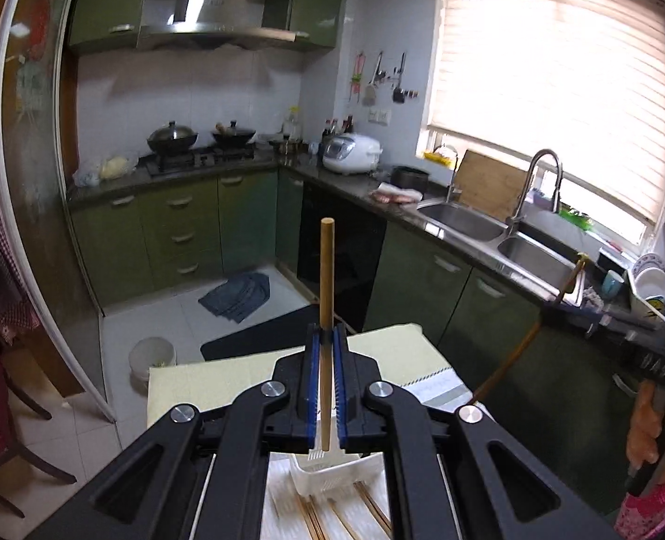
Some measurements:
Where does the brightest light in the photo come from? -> The window on the right
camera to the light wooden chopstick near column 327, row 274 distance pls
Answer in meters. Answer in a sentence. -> The light wooden chopstick near column 327, row 274 appears at a camera distance of 0.11 metres.
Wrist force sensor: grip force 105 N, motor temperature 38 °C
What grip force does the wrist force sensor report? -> The sensor reports a grip force of 105 N.
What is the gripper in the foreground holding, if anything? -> It is holding a wooden chopstick upright between its jaws.
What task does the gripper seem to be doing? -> It seems to be putting chopsticks into a white container.
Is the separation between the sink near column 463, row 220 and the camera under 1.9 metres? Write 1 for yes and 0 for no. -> 1
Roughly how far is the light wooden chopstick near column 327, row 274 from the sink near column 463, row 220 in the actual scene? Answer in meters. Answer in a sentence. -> Taking depth into account, the light wooden chopstick near column 327, row 274 and the sink near column 463, row 220 are 1.22 metres apart.
